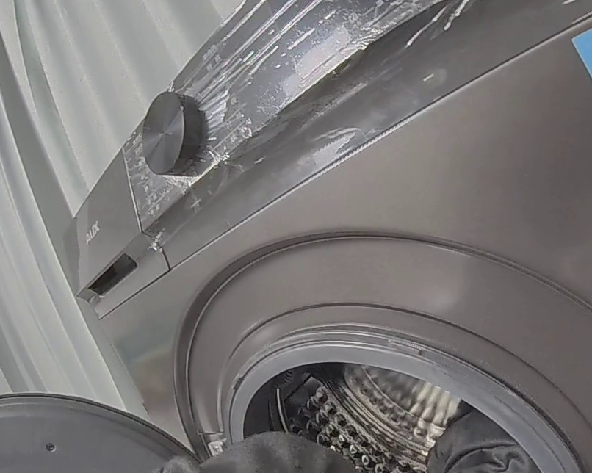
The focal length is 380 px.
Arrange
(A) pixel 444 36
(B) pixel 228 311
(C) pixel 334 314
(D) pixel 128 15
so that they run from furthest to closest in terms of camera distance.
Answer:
(D) pixel 128 15 > (B) pixel 228 311 > (C) pixel 334 314 > (A) pixel 444 36

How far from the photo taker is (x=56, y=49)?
1239mm

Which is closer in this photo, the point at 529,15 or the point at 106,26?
the point at 529,15

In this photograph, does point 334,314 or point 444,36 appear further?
point 334,314

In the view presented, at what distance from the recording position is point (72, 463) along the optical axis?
12.20 inches

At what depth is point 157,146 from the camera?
0.264 m

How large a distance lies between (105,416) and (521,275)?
1.296 ft

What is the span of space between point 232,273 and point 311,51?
16.9 centimetres

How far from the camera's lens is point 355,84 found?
0.621 feet

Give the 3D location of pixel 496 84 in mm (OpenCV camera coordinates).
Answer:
(90, -69, 156)

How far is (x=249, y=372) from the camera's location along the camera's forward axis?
1.005 ft

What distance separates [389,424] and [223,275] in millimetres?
491

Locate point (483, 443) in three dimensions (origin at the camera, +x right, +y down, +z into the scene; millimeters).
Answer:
(211, 224, 362)

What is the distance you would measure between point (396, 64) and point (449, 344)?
0.155 m

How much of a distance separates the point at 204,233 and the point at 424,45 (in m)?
0.193

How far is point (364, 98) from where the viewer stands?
7.48 inches

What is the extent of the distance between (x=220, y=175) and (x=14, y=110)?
1.882 meters

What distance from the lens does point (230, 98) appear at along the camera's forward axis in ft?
0.768

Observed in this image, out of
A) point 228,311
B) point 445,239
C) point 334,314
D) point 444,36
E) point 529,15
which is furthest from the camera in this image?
point 228,311

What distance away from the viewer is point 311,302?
0.850 ft

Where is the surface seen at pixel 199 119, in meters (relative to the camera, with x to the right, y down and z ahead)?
(-0.065, -0.080, 0.250)

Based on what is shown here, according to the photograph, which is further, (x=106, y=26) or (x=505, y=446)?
(x=106, y=26)

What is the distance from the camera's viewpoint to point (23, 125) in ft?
4.878
